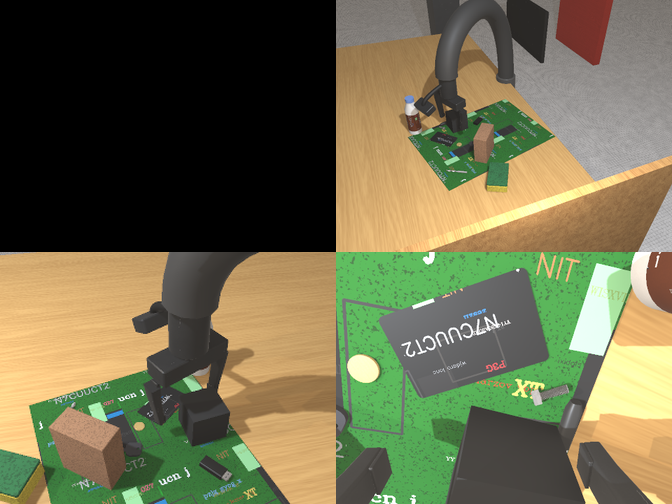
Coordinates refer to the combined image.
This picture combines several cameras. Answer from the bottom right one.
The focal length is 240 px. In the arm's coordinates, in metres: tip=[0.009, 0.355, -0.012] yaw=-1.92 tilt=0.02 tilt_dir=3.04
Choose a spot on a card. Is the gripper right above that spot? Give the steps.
Card: pixel (468, 334)
Where the gripper would land: (487, 417)
Gap right in the picture ≈ -0.009 m
Gap up in the picture ≈ 0.056 m
Picture right, in the arm's axes = (cos(yaw), sin(yaw)) = (cos(-1.92), sin(-1.92)) = (-0.342, -0.940)
Picture up, in the arm's axes = (-sin(yaw), cos(yaw)) = (0.940, -0.342)
Move = gap right * picture right + gap up * picture up = -0.009 * (-0.342, -0.940) + 0.056 * (0.940, -0.342) = (0.056, -0.011) m
New position = tip + move = (0.009, 0.355) + (0.056, -0.011) = (0.065, 0.344) m
Length of the move = sqrt(0.056^2 + (-0.011)^2) = 0.057 m
Lined up (within 0.02 m)? 0.057 >= 0.02, so no
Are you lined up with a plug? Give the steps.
Plug: pixel (570, 421)
Where the gripper would land: (487, 417)
Gap right in the picture ≈ 0.053 m
Gap up in the picture ≈ 0.001 m
Picture right, in the arm's axes = (cos(yaw), sin(yaw)) = (cos(-1.92), sin(-1.92)) = (-0.342, -0.940)
Picture up, in the arm's axes = (-sin(yaw), cos(yaw)) = (0.940, -0.342)
Move = gap right * picture right + gap up * picture up = 0.053 * (-0.342, -0.940) + 0.001 * (0.940, -0.342) = (-0.017, -0.050) m
New position = tip + move = (0.009, 0.355) + (-0.017, -0.050) = (-0.008, 0.305) m
Length of the move = sqrt((-0.017)^2 + (-0.050)^2) = 0.053 m
Lined up (within 0.02 m)? 0.053 >= 0.02, so no
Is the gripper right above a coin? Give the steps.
Coin: pixel (363, 368)
Where the gripper would land: (487, 417)
Gap right in the picture ≈ -0.072 m
Gap up in the picture ≈ 0.038 m
Picture right, in the arm's axes = (cos(yaw), sin(yaw)) = (cos(-1.92), sin(-1.92)) = (-0.342, -0.940)
Picture up, in the arm's axes = (-sin(yaw), cos(yaw)) = (0.940, -0.342)
Move = gap right * picture right + gap up * picture up = -0.072 * (-0.342, -0.940) + 0.038 * (0.940, -0.342) = (0.060, 0.055) m
New position = tip + move = (0.009, 0.355) + (0.060, 0.055) = (0.069, 0.410) m
Length of the move = sqrt(0.060^2 + 0.055^2) = 0.081 m
Lined up (within 0.02 m)? 0.081 >= 0.02, so no
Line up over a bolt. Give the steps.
Bolt: pixel (548, 393)
Where the gripper would land: (487, 417)
Gap right in the picture ≈ 0.039 m
Gap up in the picture ≈ 0.019 m
Picture right, in the arm's axes = (cos(yaw), sin(yaw)) = (cos(-1.92), sin(-1.92)) = (-0.342, -0.940)
Picture up, in the arm's axes = (-sin(yaw), cos(yaw)) = (0.940, -0.342)
Move = gap right * picture right + gap up * picture up = 0.039 * (-0.342, -0.940) + 0.019 * (0.940, -0.342) = (0.005, -0.043) m
New position = tip + move = (0.009, 0.355) + (0.005, -0.043) = (0.014, 0.312) m
Length of the move = sqrt(0.005^2 + (-0.043)^2) = 0.043 m
Lined up already (within 0.02 m)? 0.043 >= 0.02, so no
